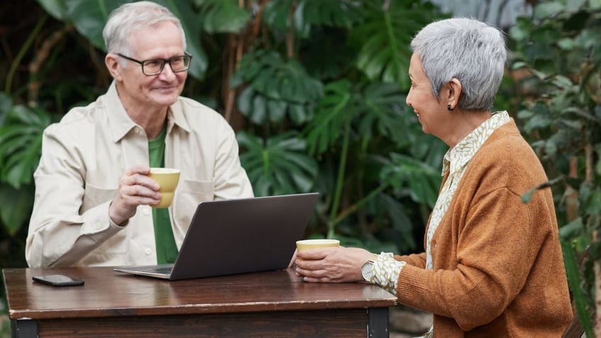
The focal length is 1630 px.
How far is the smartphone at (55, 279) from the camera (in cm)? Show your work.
Edge pixels: (33, 280), (83, 280)
Real size parallel to the image plane ≈ 10.6 cm
Size in the image = 83 - 33 = 50 px
Distance = focal length × real size / size in the image = 1630 × 10.6 / 50 = 345.6 cm
